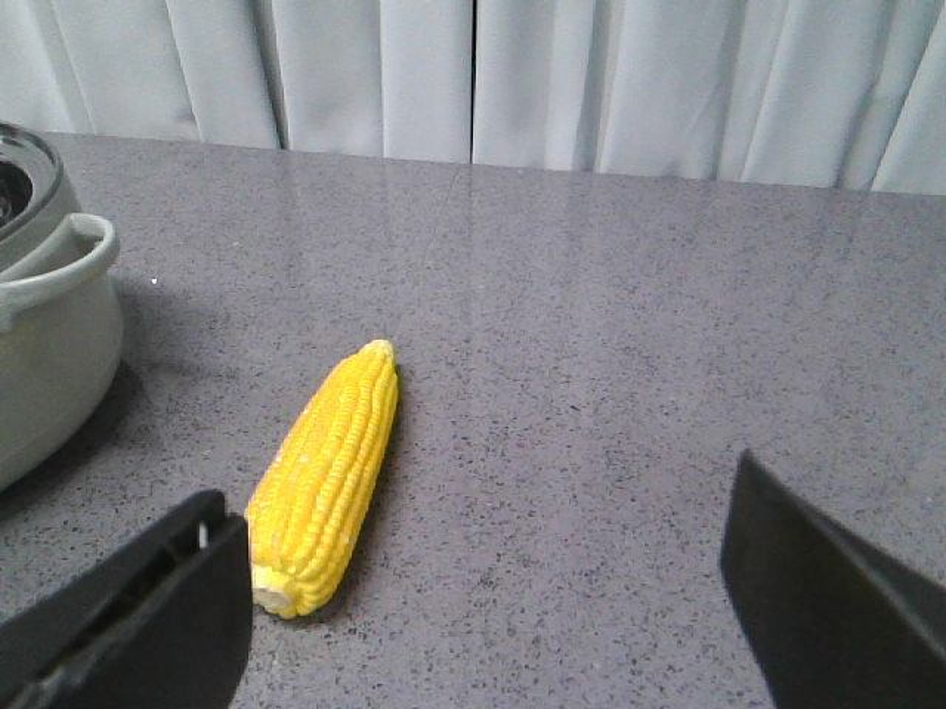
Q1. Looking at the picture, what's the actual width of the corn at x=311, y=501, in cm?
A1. 4.8 cm

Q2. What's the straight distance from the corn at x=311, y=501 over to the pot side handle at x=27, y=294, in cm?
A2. 15.2 cm

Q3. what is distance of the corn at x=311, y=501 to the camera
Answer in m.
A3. 0.320 m

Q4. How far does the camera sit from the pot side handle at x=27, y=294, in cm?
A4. 31.9 cm

